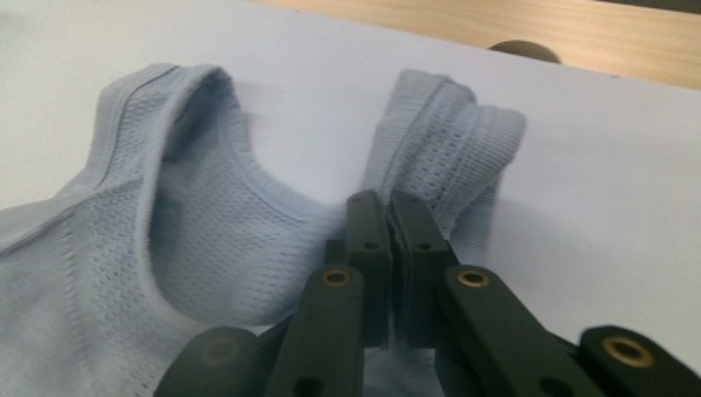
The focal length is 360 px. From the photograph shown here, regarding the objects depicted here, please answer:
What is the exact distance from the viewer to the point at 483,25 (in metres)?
0.258

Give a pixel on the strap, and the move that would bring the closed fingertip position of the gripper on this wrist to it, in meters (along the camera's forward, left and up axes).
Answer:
(447, 124), offset (0.002, -0.022, 0.030)

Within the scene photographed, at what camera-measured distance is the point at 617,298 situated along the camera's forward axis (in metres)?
0.136

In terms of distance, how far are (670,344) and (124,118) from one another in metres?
0.238

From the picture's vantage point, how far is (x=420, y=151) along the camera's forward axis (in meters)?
0.117

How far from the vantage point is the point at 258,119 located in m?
0.200

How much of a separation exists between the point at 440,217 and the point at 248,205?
8.7 centimetres

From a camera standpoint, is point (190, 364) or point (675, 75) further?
point (675, 75)

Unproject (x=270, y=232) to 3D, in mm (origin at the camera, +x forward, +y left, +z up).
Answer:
(153, 34, -15)

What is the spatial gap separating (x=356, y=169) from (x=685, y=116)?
0.537 feet

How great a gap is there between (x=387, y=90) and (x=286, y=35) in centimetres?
8.4

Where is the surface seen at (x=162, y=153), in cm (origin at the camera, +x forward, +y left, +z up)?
(16.1, 8.4, 2.0)

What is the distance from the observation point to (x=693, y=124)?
0.172 meters

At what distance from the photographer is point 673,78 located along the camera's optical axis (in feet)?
0.705

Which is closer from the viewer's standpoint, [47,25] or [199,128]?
[199,128]

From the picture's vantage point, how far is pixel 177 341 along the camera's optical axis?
99 millimetres

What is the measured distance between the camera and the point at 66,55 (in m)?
0.246

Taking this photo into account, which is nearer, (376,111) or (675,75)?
(376,111)
